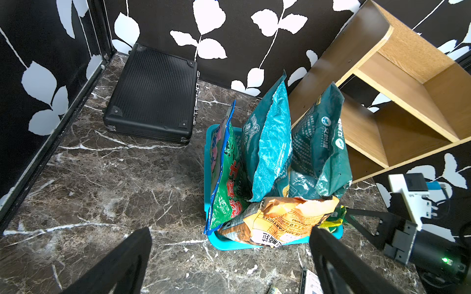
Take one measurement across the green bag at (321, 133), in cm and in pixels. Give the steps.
True span ≈ 19.1 cm
Opposite edges: (320, 197), (323, 92)
Span in pixels = √((323 - 320)² + (197 - 92)²) = 105 px
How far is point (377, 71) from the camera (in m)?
0.397
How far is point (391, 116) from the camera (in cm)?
57.1
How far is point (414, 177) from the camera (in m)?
0.288
